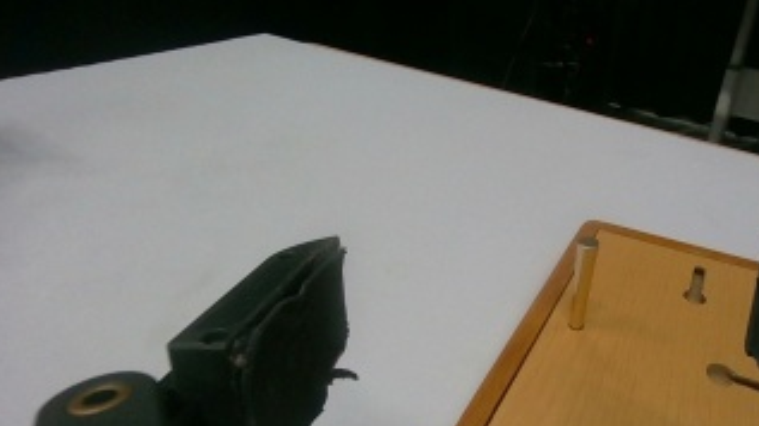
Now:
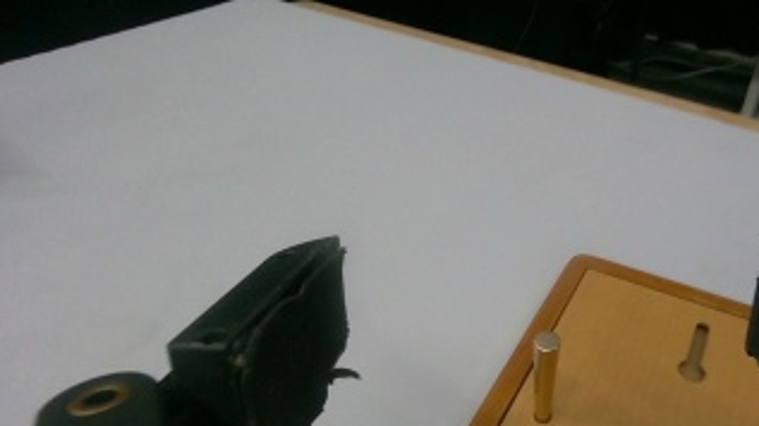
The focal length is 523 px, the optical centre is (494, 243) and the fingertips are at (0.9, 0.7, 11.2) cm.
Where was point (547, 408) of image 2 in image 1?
[580, 318]
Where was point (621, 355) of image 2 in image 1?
[635, 286]
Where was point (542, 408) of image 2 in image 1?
[576, 318]
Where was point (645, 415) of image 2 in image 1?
[660, 325]
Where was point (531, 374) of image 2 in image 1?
[562, 297]
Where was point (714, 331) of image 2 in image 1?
[709, 272]
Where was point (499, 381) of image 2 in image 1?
[534, 305]
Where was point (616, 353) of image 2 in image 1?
[631, 284]
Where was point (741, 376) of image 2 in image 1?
[734, 304]
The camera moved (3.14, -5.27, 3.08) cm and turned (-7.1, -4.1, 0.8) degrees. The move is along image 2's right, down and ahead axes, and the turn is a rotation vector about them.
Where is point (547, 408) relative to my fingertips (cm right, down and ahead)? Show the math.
Match in image 1: (580, 318)
Lens distortion: small
With the camera's turn undone = (580, 318) rotated by (7.1, 4.1, -0.8) degrees = (619, 252)
Disparity in y = 252 - 408 = -156 px
Pixels from centre = 252 - 243 = 9 px
Depth = (focal length * move down - pixels from centre * move ahead) / disparity = (523 * (-5.27) - 9 * 3.08) / (-156) = (-2756.21 - 27.72) / (-156) = -2783.93 / (-156) = 17.8 cm
Right of the camera = (x - centre x) * depth / focal length = (547 - 494) * 17.8 / 523 = 1.8 cm
Down from the camera = (y - centre y) * depth / focal length = (408 - 243) * 17.8 / 523 = 5.6 cm
From the fingertips = (right, down, depth) - fingertips = (1.8, 5.6, 17.8) - (0.9, 0.7, 11.2) = (0.9, 4.9, 6.6) cm
Would closing now pinch that exact spot? no
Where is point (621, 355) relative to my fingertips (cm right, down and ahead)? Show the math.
Match in image 1: (635, 286)
Lens distortion: small
With the camera's turn undone = (635, 286) rotated by (7.1, 4.1, -0.8) degrees = (676, 219)
Disparity in y = 219 - 355 = -136 px
Pixels from centre = 219 - 243 = -24 px
Depth = (focal length * move down - pixels from centre * move ahead) / disparity = (523 * (-5.27) - (-24) * 3.08) / (-136) = (-2756.21 - (-73.92)) / (-136) = -2682.29 / (-136) = 19.7 cm
Right of the camera = (x - centre x) * depth / focal length = (621 - 494) * 19.7 / 523 = 4.8 cm
Down from the camera = (y - centre y) * depth / focal length = (355 - 243) * 19.7 / 523 = 4.2 cm
From the fingertips = (right, down, depth) - fingertips = (4.8, 4.2, 19.7) - (0.9, 0.7, 11.2) = (3.9, 3.5, 8.5) cm
Would closing now pinch that exact spot? no
